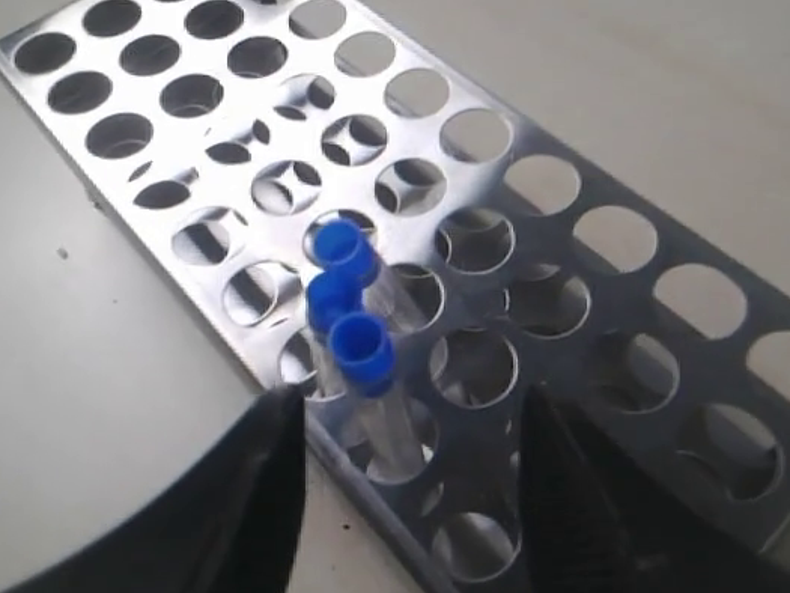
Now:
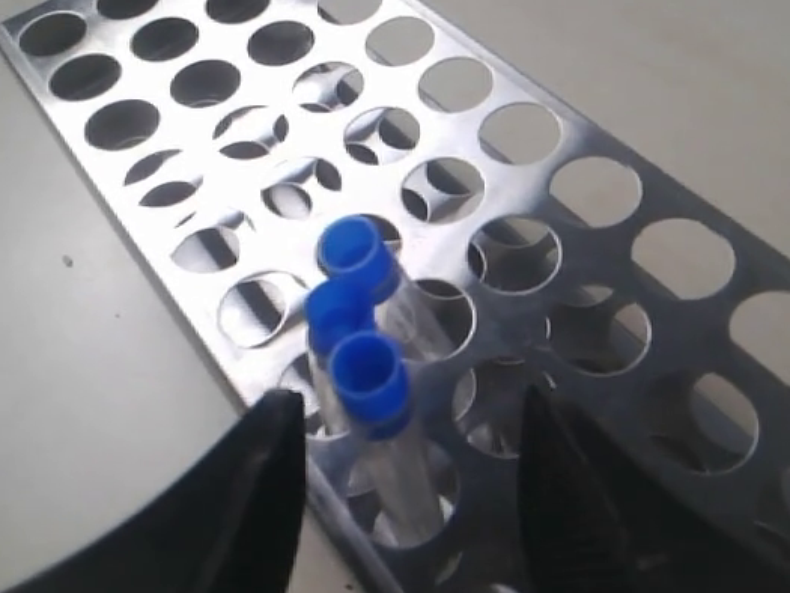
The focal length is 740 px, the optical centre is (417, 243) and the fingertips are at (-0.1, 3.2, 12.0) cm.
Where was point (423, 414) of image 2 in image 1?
[405, 376]
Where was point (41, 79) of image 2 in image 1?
[38, 94]
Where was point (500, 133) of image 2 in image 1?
[455, 128]
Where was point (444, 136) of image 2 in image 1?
[410, 139]
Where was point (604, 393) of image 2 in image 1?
[554, 353]
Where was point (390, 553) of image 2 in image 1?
[385, 488]
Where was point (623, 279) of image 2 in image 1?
[567, 258]
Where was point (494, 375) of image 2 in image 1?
[461, 340]
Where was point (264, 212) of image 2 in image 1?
[253, 210]
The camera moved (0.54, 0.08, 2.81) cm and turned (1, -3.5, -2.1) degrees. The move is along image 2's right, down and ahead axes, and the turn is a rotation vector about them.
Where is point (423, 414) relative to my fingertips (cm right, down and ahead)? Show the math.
In image 1: (405, 376)
Lens distortion: small
Corrected for the turn = (405, 376) rotated by (-1, 3.5, 2.1) degrees = (445, 390)
Disparity in y = 390 - 414 = -24 px
Pixels from centre = 390 - 243 = 147 px
Depth = (focal length · move down - pixels from centre · move ahead) / disparity = (740 · 0.08 - 147 · 2.81) / (-24) = (59.2 - 413.07) / (-24) = -353.87 / (-24) = 14.7 cm
Right of the camera = (x - centre x) · depth / focal length = (423 - 417) · 14.7 / 740 = 0.1 cm
Down from the camera = (y - centre y) · depth / focal length = (414 - 243) · 14.7 / 740 = 3.4 cm
From the fingertips = (right, down, depth) - fingertips = (0.1, 3.4, 14.7) - (-0.1, 3.2, 12.0) = (0.2, 0.2, 2.7) cm
If I closed now, would that point be between the fingertips? no
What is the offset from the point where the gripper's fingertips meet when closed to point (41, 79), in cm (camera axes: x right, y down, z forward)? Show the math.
In image 1: (38, 94)
Lens distortion: small
Corrected for the turn = (38, 94) rotated by (-1, 3.5, 2.1) degrees = (100, 99)
Disparity in x = 100 - 41 = 59 px
Pixels from centre = 100 - 417 = -317 px
Depth = (focal length · move right - pixels from centre · move ahead) / disparity = (740 · 0.54 - (-317) · 2.81) / 59 = (399.6 - (-890.77)) / 59 = 1290.37 / 59 = 21.9 cm
Right of the camera = (x - centre x) · depth / focal length = (41 - 417) · 21.9 / 740 = -11.1 cm
Down from the camera = (y - centre y) · depth / focal length = (79 - 243) · 21.9 / 740 = -4.9 cm
From the fingertips = (right, down, depth) - fingertips = (-11.1, -4.9, 21.9) - (-0.1, 3.2, 12.0) = (-11.0, -8.1, 9.9) cm
If I closed now, would that point be between the fingertips? no
